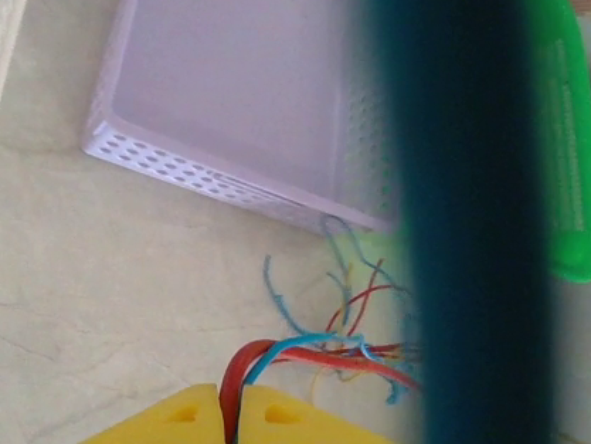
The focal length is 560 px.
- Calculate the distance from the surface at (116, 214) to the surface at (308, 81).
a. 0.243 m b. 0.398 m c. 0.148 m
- a
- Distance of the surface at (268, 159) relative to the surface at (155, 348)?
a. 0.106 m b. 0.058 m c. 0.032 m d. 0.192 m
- d
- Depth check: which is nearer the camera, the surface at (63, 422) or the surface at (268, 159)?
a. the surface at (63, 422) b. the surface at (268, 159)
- a
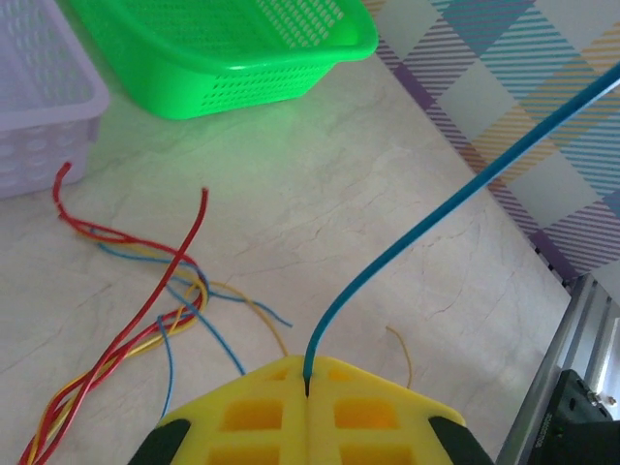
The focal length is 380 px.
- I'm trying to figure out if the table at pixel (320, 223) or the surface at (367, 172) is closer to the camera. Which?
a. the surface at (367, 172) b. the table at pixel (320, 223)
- b
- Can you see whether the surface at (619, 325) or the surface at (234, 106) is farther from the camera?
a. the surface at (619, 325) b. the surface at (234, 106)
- a
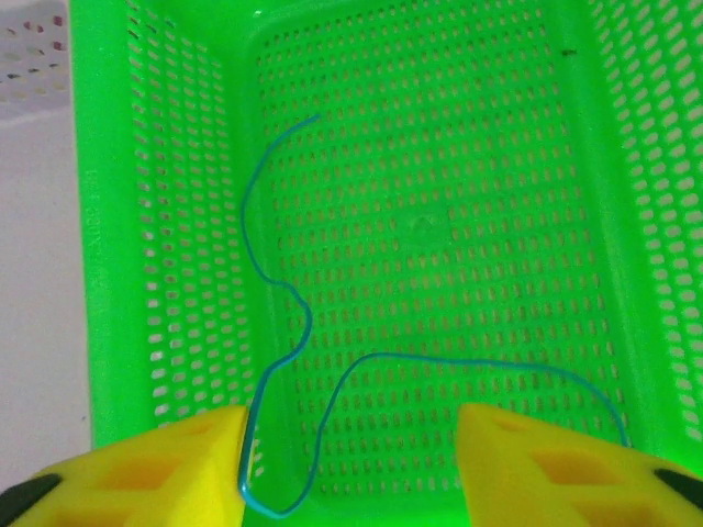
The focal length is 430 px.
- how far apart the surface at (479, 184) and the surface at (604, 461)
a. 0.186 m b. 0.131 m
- a
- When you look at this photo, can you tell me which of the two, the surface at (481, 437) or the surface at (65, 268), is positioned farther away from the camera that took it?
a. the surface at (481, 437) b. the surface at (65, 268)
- b
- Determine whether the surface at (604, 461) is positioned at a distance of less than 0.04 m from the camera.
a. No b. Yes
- a
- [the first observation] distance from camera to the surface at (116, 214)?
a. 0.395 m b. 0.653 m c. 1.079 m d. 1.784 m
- a
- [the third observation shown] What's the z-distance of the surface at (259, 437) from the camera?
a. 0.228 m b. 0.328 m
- a
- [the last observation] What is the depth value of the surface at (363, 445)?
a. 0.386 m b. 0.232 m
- b
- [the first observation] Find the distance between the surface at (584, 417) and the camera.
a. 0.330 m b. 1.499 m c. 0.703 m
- c
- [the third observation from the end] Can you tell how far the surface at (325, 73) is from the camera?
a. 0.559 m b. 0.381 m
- a
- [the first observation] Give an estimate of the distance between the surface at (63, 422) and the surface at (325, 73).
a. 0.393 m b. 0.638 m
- a
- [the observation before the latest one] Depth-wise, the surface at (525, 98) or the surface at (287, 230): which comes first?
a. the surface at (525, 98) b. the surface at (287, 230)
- b
